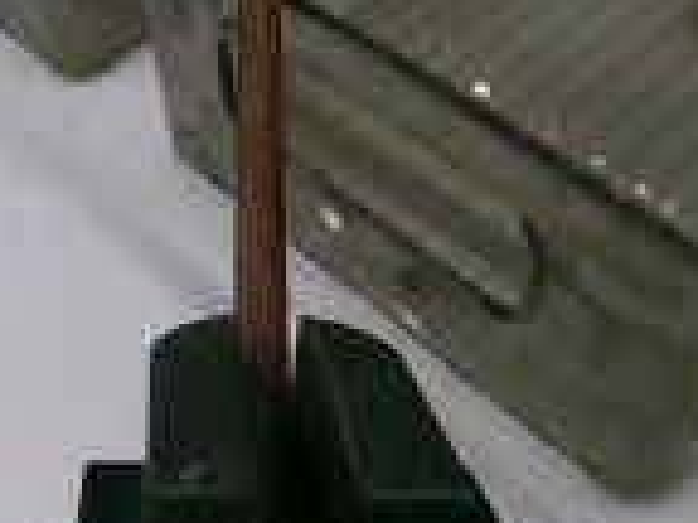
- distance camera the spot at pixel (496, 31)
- The spot at pixel (496, 31) sits about 0.304 m away.
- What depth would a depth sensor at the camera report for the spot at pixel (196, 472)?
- Roughly 0.072 m from the viewpoint.
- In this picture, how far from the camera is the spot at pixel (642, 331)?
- Approximately 0.182 m.
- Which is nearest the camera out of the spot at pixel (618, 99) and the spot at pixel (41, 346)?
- The spot at pixel (41, 346) sits closer.
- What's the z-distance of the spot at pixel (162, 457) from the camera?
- Roughly 0.074 m from the viewpoint.
